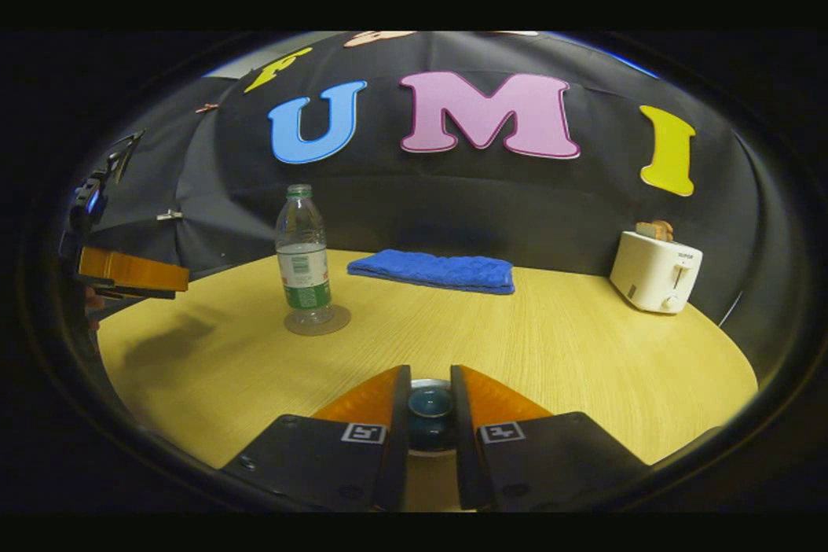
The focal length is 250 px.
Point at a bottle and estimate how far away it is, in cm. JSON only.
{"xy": [299, 241], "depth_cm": 28.7}
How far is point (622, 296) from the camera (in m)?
0.460
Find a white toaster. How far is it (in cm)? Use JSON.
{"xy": [645, 282], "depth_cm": 35.9}
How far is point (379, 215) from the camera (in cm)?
66.6
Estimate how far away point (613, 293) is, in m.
0.475
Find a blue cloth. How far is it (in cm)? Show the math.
Pixel: (460, 273)
Edges: (352, 261), (511, 277)
Size in pixels = √((511 − 352)² + (277 − 261)²) = 160 px
Actual size ≈ 37.5 cm
Depth = focal length × actual size ÷ size in pixels = 250 × 37.5 ÷ 160 = 58.6 cm
